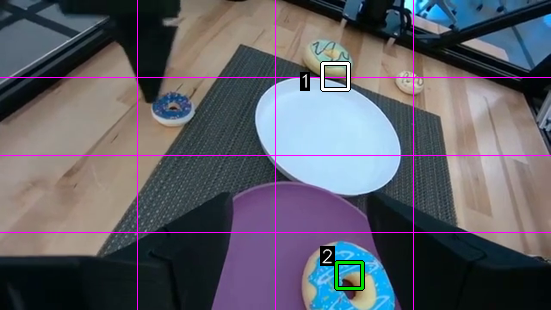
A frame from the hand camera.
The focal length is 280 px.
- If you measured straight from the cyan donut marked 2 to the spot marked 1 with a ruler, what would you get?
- Approx. 31.3 cm
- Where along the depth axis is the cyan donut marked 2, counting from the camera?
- Approx. 24.2 cm
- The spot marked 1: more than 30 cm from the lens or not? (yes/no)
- Yes
